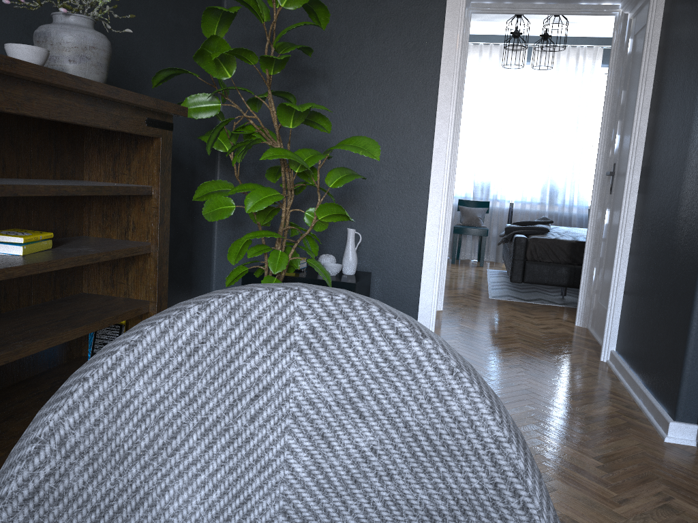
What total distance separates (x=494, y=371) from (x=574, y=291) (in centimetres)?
326

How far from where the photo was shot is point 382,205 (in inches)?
144

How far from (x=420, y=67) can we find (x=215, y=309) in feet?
10.6

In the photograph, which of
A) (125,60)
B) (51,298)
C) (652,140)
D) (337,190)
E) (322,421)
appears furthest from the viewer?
(337,190)

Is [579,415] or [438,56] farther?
[438,56]

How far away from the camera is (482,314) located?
4.58m

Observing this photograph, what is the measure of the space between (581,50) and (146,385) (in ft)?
26.5

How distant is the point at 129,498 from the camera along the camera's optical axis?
0.55 metres

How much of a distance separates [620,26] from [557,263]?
1949 millimetres

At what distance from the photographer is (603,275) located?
411 cm

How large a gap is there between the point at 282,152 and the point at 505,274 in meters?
4.85

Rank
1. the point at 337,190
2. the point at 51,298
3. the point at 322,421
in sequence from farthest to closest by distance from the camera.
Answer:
the point at 337,190 > the point at 51,298 > the point at 322,421

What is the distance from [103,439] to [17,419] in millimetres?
1680

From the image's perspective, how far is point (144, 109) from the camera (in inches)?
87.5

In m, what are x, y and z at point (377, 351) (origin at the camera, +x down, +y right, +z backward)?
(0.08, 0.03, -0.59)

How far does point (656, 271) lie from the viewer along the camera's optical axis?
284 cm

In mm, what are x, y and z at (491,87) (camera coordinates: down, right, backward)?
(-2359, 1833, -7757)

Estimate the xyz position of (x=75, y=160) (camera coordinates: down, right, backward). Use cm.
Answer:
(-45, -111, -245)

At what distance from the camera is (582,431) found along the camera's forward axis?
2.42 metres

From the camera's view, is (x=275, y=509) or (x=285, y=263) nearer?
(x=275, y=509)

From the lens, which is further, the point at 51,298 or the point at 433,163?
the point at 433,163

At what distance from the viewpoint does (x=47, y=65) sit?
1.98 meters

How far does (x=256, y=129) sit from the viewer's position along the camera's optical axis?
267 centimetres
